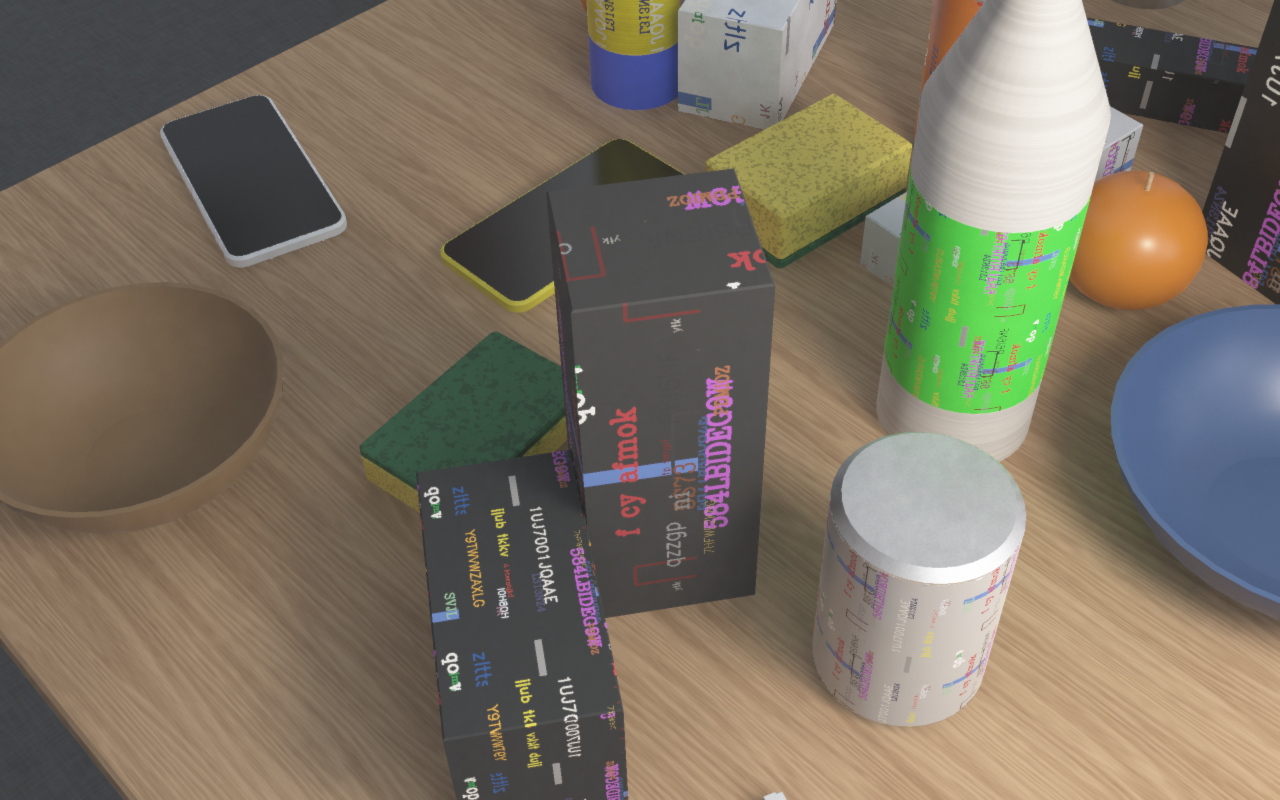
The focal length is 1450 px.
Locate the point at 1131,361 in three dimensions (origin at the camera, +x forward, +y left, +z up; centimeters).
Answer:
(67.6, -22.9, 1.8)

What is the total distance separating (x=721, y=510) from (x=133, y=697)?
266mm

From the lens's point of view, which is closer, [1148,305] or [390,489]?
[390,489]

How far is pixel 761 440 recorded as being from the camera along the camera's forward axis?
57.7 cm

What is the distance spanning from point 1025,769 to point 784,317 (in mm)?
280

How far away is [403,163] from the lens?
34.44 inches

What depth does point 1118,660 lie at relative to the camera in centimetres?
62.8

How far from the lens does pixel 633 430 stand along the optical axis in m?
0.559

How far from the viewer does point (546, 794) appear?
56.7cm

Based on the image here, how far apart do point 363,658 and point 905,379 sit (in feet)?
0.914

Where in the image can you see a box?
(665, 382)

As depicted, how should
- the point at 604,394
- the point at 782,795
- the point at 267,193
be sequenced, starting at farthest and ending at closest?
1. the point at 267,193
2. the point at 782,795
3. the point at 604,394

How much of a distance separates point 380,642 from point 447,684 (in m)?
0.111

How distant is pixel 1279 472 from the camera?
0.693 meters

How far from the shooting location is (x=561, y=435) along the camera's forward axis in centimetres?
71.2

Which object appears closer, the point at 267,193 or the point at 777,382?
the point at 777,382

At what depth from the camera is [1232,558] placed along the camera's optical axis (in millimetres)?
659

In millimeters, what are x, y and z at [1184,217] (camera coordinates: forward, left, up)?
(731, -274, 92)
